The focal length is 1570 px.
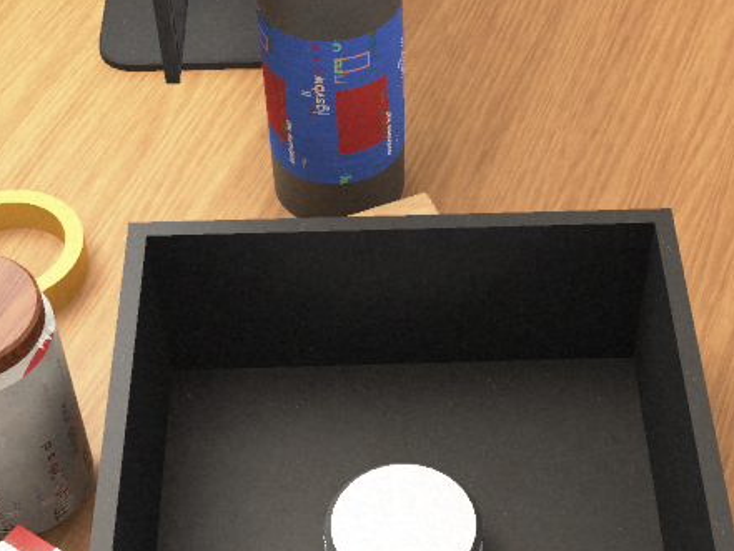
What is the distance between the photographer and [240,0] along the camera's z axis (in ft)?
3.857

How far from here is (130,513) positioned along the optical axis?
2.560ft

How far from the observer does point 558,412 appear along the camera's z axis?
0.918 m

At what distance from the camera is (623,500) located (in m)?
0.875

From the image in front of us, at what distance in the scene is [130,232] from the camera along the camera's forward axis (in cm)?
86.3

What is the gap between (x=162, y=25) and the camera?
87.2cm

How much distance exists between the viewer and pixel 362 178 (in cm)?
100.0

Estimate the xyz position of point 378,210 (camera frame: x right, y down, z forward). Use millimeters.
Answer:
(7, -40, 959)

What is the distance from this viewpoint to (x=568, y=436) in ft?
2.972

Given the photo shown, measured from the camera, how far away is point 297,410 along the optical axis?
36.40 inches
